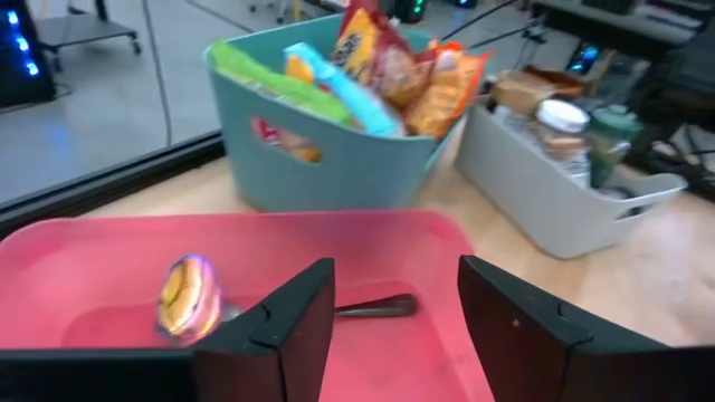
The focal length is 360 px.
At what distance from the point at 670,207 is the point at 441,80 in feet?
1.20

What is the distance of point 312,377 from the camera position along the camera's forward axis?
0.258 feet

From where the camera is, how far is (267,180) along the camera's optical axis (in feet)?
0.93

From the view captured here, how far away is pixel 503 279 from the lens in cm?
8.6

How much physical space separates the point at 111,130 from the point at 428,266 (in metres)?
1.94

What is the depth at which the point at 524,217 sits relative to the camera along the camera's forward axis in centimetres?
35.9

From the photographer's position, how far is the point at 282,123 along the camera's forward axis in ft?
0.77

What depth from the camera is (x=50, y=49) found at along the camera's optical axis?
1.99 meters

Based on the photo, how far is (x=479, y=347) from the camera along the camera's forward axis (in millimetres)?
91

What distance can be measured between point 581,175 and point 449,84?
5.99 inches

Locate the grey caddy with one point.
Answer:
(560, 191)

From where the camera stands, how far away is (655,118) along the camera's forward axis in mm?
521

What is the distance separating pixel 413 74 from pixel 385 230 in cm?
18.4

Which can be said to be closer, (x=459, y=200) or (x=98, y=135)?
(x=459, y=200)

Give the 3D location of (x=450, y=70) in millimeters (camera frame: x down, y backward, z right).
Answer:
(-136, -365, 91)

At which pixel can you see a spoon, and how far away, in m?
[385,307], 0.264 m

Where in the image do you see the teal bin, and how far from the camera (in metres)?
(334, 156), 0.231 metres

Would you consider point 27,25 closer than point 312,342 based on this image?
No

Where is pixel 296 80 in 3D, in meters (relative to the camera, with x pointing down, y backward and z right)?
(-0.083, -0.241, -0.042)

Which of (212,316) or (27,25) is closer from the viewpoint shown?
(212,316)
